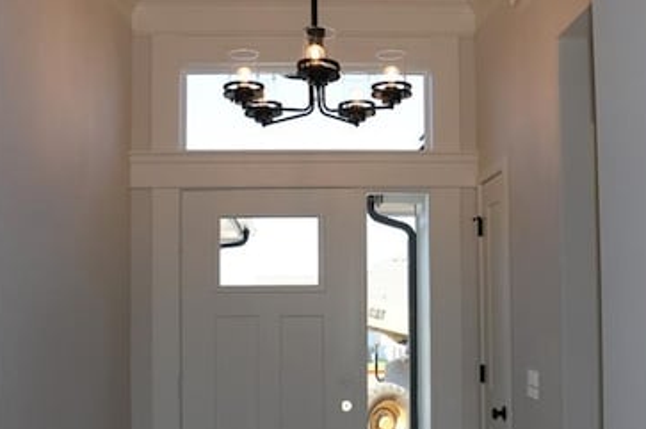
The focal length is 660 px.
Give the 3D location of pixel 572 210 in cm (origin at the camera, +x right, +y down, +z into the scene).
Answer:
(92, -1, 251)

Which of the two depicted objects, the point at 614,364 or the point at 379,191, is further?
the point at 379,191

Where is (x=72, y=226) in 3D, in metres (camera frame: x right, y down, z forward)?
(-0.96, 0.05, 2.52)

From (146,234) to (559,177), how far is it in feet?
6.61

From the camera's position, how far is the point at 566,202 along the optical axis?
251 centimetres

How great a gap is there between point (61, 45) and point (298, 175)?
138 centimetres

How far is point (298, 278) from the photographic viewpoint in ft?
11.4

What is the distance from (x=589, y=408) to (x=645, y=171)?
4.43 ft

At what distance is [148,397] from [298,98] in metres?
1.76

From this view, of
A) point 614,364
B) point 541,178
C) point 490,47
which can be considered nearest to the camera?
point 614,364

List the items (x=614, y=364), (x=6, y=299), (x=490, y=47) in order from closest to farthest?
(x=614, y=364)
(x=6, y=299)
(x=490, y=47)

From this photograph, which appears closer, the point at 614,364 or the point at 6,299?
the point at 614,364

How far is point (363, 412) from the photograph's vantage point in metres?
3.37

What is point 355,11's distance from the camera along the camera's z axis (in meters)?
3.58

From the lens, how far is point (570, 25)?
2.48 meters

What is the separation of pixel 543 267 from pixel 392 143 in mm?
1191

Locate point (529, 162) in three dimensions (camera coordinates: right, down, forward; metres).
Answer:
(0.86, -0.21, 2.84)

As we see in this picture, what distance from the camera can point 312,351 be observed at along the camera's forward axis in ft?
11.2

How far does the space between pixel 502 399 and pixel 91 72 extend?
2356 mm

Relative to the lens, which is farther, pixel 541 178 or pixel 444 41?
pixel 444 41

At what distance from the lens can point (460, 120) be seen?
11.7 ft

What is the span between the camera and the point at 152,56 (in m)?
3.55

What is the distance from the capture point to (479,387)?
3.39m
